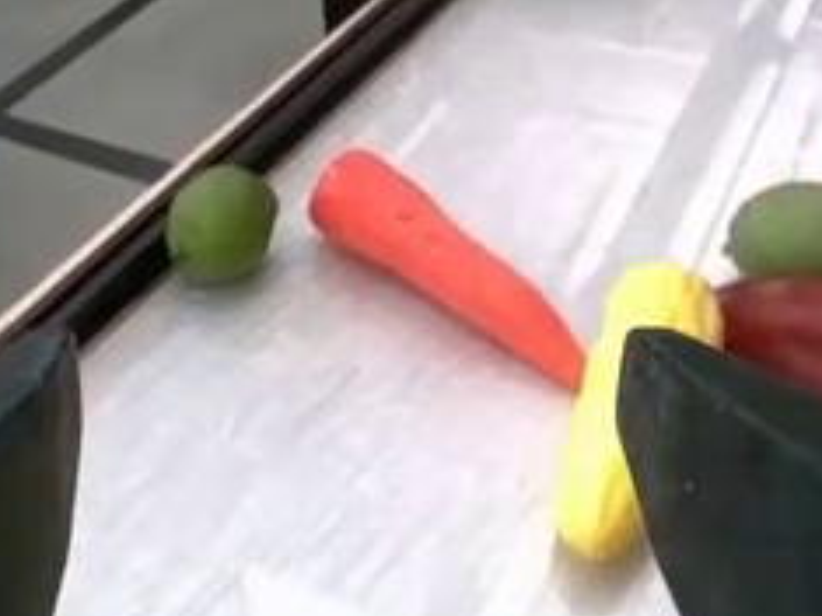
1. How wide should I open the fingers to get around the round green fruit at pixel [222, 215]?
around 4.5 centimetres
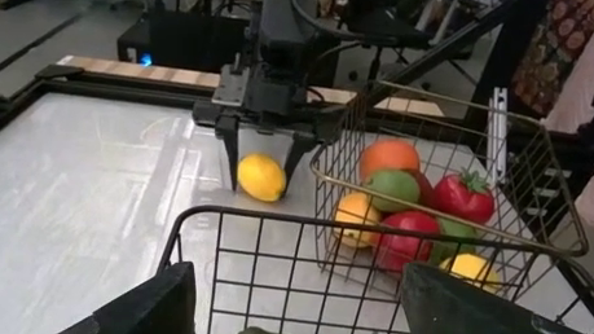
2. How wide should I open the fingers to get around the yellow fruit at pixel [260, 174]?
around 6.1 centimetres
